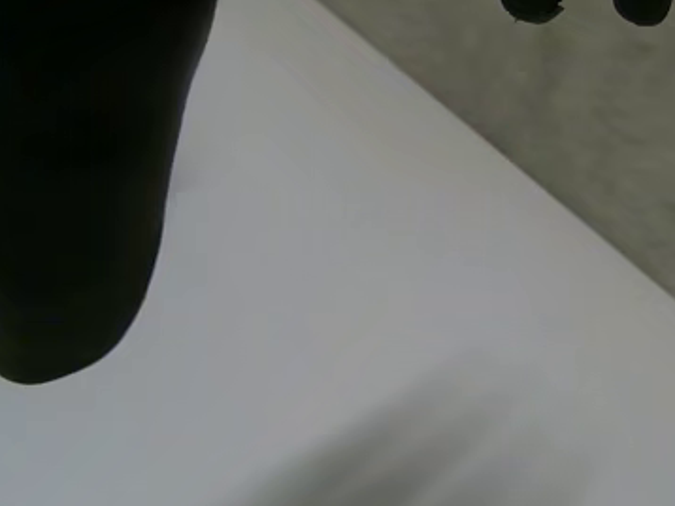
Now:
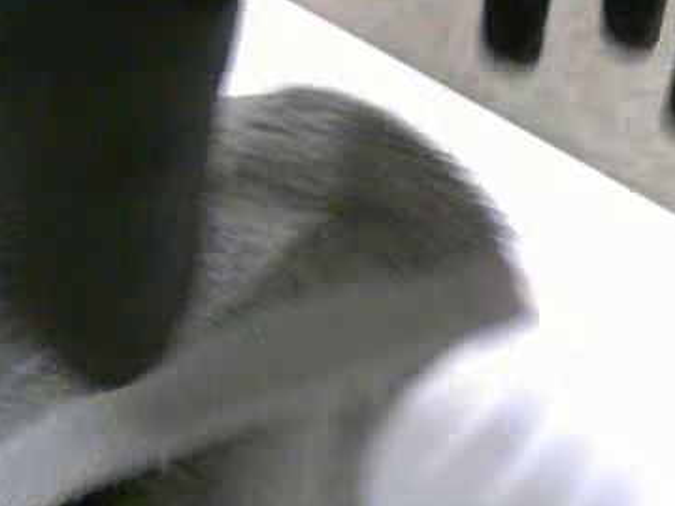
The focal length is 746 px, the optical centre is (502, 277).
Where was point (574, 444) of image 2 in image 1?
[534, 455]
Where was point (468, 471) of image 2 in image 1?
[445, 459]
